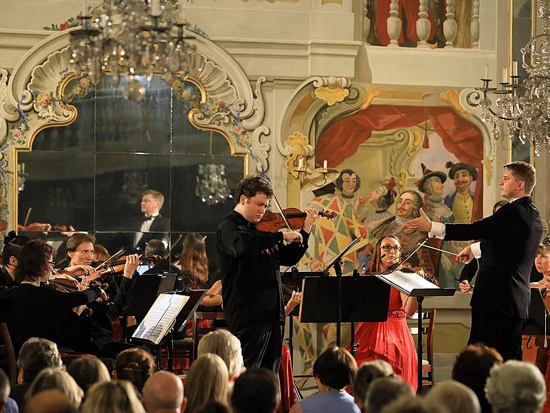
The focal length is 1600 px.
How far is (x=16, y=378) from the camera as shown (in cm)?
1106

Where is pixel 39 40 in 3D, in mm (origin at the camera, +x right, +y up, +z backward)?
(-2444, 1716, -16579)

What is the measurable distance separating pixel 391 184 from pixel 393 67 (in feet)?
4.28

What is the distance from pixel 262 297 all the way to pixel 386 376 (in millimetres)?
3803

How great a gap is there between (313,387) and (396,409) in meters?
12.8

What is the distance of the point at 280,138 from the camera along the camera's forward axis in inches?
673

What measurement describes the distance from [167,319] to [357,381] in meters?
4.32

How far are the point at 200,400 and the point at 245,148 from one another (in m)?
10.7

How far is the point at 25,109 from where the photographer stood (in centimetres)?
1641

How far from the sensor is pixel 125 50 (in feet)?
33.9

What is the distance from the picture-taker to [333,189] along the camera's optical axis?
17.2 m

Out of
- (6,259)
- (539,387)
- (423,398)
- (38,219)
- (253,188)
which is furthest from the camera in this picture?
(38,219)

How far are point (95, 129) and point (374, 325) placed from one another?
16.6 feet

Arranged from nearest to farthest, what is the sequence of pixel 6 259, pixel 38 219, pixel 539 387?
pixel 539 387, pixel 6 259, pixel 38 219

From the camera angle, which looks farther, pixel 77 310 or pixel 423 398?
pixel 77 310

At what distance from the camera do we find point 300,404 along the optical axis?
24.0 feet

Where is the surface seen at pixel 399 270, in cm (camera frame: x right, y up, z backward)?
(89, -46, -1151)

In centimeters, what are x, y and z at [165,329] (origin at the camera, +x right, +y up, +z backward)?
(-74, -82, -1074)

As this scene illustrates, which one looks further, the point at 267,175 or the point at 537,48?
the point at 267,175

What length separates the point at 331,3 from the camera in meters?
17.3

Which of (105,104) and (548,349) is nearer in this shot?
(548,349)

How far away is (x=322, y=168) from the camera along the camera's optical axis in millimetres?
17108

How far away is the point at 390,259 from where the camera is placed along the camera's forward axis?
1330 cm
